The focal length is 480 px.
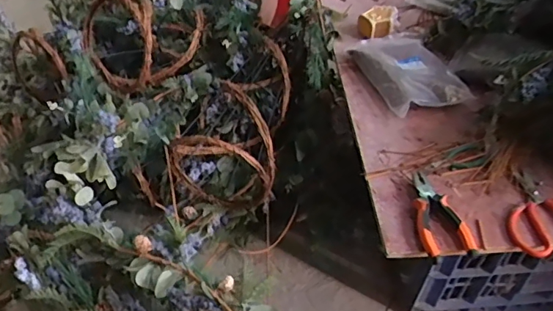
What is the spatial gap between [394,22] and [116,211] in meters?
0.821

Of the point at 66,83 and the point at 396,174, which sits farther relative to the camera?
the point at 66,83

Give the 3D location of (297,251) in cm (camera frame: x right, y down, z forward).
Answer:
(5.2, 23.8, 119.4)

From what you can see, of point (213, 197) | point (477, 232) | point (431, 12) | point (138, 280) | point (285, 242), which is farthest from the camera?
point (285, 242)

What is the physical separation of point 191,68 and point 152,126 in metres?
0.229

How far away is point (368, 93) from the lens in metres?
0.909

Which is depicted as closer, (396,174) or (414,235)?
(414,235)

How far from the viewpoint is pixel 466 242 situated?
2.217 feet

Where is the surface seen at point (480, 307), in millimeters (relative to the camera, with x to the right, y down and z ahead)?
(450, 336, 1070)

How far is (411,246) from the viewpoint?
682mm

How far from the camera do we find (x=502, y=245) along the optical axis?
0.689 metres

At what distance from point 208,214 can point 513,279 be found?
645 millimetres

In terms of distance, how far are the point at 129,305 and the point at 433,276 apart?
58.6 centimetres

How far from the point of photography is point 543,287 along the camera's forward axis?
1038 millimetres

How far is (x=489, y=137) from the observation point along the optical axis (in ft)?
2.687

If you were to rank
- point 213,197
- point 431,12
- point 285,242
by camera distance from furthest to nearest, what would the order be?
point 285,242, point 431,12, point 213,197

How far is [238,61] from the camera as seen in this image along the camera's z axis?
1.121 metres

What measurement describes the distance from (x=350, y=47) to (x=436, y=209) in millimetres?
417

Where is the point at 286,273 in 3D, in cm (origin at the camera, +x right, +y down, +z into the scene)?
(2.3, 28.0, 114.0)

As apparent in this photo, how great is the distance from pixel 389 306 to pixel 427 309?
104mm

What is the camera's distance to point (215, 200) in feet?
3.103

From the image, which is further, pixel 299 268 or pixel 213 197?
pixel 299 268

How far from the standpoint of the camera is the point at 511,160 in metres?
0.788
